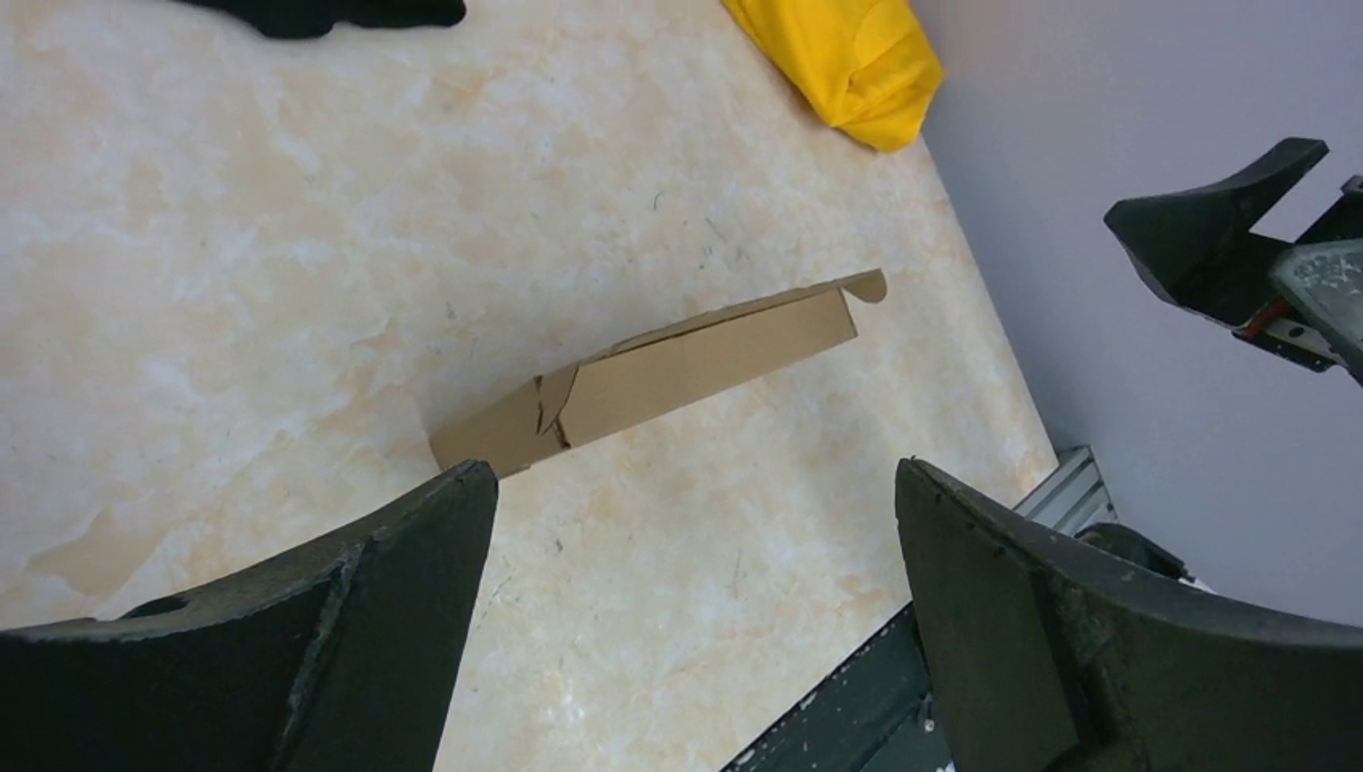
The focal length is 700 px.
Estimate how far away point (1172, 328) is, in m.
0.716
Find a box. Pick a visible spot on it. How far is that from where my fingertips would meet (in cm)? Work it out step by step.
Where the fingertips would meet: at (692, 476), depth ≈ 14.9 cm
Box: at (674, 365), depth ≈ 30.2 cm
Ahead = object depth − fingertip depth = 30.2 − 14.9 = 15.3 cm
Right of the fingertips ≈ -0.8 cm
Down from the fingertips ≈ -2.8 cm
Straight-line distance = √(ahead² + right² + down²) = √(15.3² + (-0.8)² + (-2.8)²) = 15.6 cm
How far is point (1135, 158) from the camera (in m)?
0.695
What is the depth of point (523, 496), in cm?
38.9
